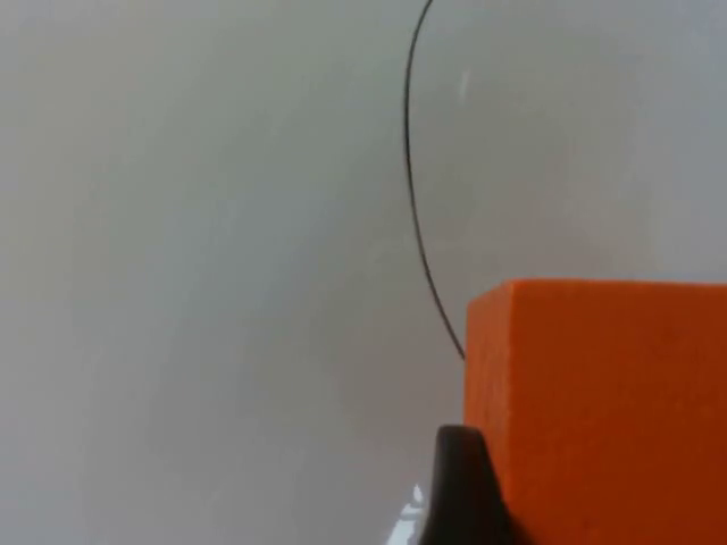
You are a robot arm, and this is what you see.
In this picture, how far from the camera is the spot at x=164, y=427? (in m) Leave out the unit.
0.173
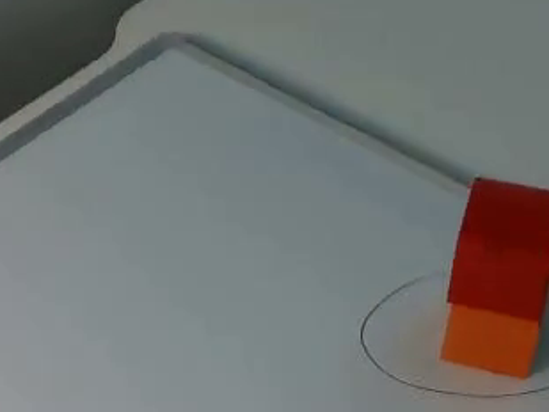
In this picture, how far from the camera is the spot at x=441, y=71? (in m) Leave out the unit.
0.836
